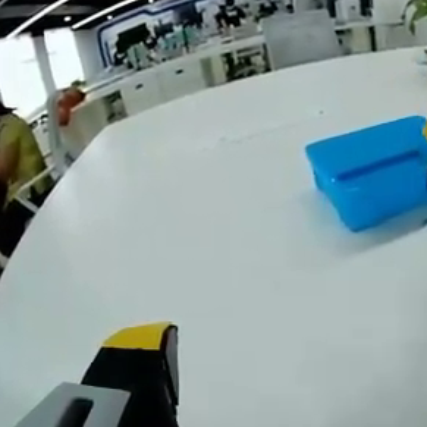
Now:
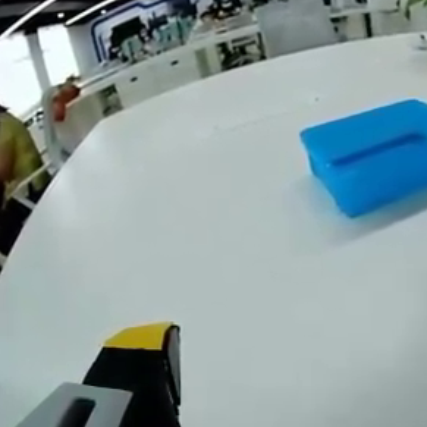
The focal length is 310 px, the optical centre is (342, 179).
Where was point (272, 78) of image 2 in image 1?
[277, 90]
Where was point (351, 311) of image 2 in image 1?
[353, 324]
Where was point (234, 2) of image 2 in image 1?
[239, 11]
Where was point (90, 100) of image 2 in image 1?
[94, 105]
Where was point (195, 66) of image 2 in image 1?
[200, 76]
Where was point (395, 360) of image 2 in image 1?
[396, 372]
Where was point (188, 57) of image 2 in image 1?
[193, 66]
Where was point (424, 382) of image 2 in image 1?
[424, 394]
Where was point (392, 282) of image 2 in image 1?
[394, 296]
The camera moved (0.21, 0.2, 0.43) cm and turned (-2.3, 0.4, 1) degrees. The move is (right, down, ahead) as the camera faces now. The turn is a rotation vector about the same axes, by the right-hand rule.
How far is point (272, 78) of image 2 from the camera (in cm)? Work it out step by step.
Same point in image 1: (277, 90)
Lens distortion: too large to triangulate
Depth by eye ≈ 79.6 cm
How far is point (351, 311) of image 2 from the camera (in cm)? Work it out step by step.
Same point in image 1: (353, 324)
Lens distortion: too large to triangulate
Depth by eye ≈ 21.6 cm
